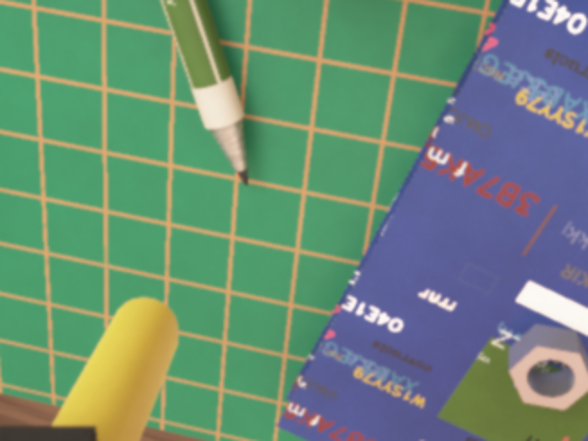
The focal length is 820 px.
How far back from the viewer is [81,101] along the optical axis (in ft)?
0.78

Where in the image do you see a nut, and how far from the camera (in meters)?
(551, 384), 0.224 meters

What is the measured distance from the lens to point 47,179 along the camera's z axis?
252 mm

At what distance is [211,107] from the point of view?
215 millimetres

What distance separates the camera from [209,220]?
0.807 ft

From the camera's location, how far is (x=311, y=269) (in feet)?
0.81

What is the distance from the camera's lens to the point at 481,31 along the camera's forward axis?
199 mm
